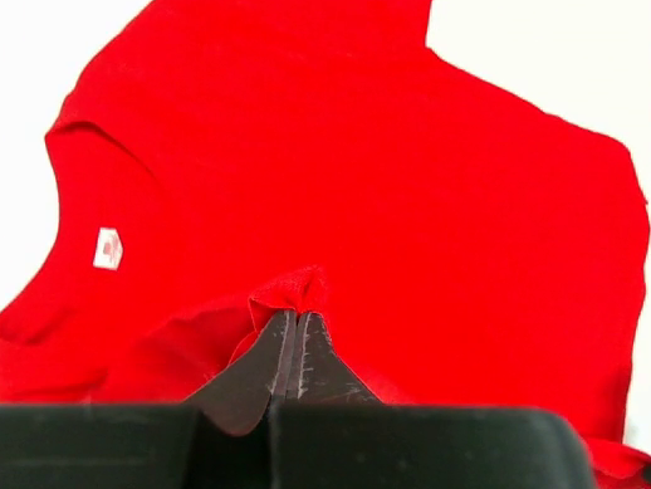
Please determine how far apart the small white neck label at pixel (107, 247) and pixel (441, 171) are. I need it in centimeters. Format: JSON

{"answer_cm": 29.0}

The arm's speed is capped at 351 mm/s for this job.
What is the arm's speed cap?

351 mm/s

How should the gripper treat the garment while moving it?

Pull gently, without stretching it.

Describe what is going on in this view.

A red short-sleeved shirt is spread out on a pale surface, with its neckline toward the left. Dark gripper fingers at the bottom of the view are pinching a fold of the fabric. A small white label is visible inside the neck.

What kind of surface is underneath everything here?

It is a plain white or off-white surface.

